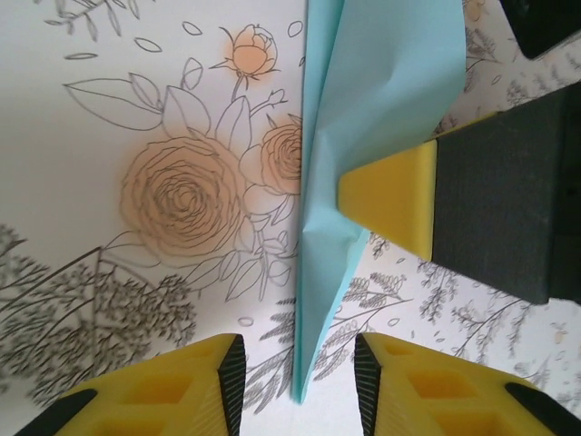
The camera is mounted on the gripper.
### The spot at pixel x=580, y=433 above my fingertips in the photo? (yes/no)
no

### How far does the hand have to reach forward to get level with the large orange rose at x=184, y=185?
approx. 3.6cm

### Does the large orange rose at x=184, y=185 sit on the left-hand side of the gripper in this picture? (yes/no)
yes

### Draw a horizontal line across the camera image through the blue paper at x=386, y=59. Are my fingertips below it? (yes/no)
yes

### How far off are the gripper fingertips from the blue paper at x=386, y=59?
approx. 9.5cm

